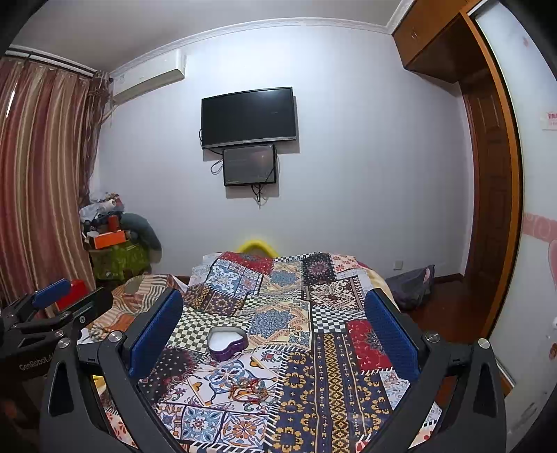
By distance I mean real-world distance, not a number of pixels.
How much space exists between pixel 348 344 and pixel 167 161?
6.091 feet

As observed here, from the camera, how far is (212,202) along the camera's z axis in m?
1.694

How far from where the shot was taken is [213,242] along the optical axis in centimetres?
176.2

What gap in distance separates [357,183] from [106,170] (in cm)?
244.4

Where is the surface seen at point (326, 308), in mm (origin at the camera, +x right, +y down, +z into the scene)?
(171, 245, 635)

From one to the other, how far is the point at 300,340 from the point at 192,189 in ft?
5.091

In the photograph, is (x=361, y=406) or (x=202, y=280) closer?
(x=361, y=406)

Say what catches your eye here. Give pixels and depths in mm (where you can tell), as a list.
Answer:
- dark bag [413,282]: 1365 mm
- wardrobe [432,35]
- TV [249,117]: 1460 mm

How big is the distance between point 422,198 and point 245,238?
1.550 m

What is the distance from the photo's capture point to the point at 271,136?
1.477m

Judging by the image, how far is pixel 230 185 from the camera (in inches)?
62.72

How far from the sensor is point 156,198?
5.672 feet

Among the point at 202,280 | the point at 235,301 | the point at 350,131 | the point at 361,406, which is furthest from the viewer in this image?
the point at 350,131

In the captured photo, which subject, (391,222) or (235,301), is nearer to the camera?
(235,301)

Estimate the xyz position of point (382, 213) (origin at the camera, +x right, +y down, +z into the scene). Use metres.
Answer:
(0.897, -0.142, 1.574)

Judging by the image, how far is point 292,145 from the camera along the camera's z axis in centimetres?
154.1

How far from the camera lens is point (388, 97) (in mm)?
1358

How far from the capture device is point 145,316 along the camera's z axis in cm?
8.0
